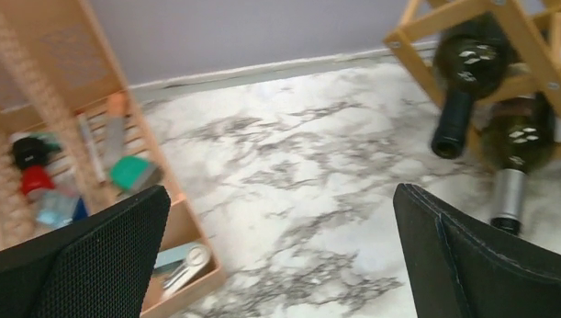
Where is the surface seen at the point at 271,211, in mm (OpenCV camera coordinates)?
(-10, 62, 473)

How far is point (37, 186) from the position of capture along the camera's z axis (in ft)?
1.539

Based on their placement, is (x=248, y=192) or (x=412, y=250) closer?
(x=412, y=250)

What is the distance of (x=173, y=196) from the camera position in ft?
1.581

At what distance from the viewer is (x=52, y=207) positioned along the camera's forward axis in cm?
39.9

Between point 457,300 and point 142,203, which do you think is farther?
point 142,203

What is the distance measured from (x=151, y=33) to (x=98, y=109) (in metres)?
0.131

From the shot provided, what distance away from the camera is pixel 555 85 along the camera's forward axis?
13.86 inches

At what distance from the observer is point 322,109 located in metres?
0.558

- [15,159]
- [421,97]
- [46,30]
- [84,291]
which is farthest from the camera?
[421,97]

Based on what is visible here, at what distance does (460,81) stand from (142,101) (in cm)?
43.2

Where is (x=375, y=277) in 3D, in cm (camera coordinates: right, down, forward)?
(10.1, 12.5, 42.3)

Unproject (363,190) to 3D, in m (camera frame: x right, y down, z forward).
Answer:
(0.101, 0.038, 0.482)

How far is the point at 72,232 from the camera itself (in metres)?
0.099

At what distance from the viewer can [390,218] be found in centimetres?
45.9

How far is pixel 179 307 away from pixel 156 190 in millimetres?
308

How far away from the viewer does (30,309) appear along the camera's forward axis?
76 mm

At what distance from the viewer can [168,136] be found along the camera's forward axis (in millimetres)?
546

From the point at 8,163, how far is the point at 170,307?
0.270 m

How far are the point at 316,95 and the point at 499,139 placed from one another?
25.7 centimetres

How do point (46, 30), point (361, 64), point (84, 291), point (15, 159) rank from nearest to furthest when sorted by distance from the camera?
point (84, 291) → point (46, 30) → point (15, 159) → point (361, 64)

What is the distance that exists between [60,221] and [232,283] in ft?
0.588

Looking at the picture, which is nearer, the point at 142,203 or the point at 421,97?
the point at 142,203
